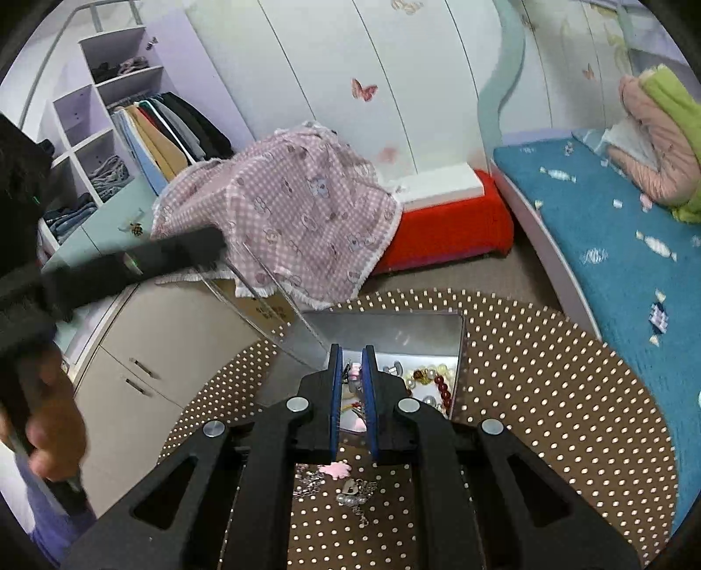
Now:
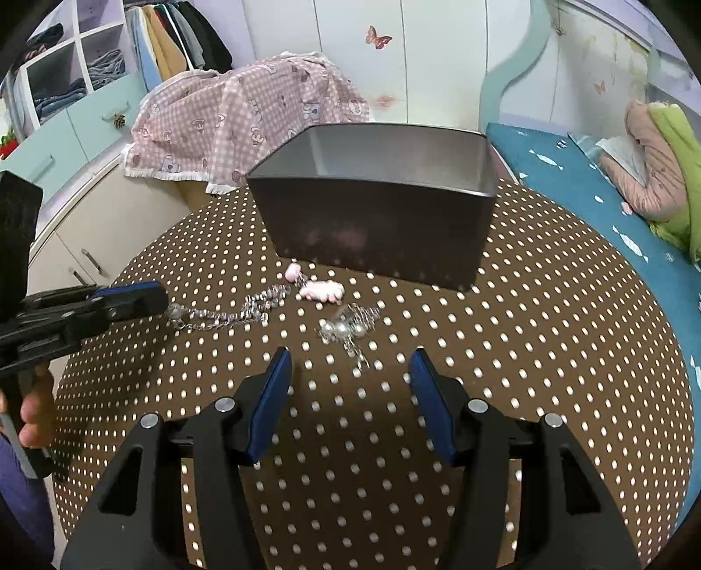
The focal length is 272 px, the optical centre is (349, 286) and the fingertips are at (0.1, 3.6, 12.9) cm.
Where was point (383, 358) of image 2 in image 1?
[378, 517]
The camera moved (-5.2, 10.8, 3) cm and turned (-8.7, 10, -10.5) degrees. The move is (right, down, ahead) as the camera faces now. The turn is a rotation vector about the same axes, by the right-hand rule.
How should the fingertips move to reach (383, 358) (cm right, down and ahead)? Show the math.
Match in image 1: (378, 517)
Lens distortion: too large to triangulate
Estimated depth ≈ 13.7 cm
Right of the camera ≈ 1.7 cm
Down from the camera ≈ 3.8 cm
From the fingertips = (right, down, depth) - fingertips = (1.7, 3.8, 13.7) - (0.1, 3.6, 12.9) = (1.6, 0.2, 0.8) cm
Between the fingers? maybe
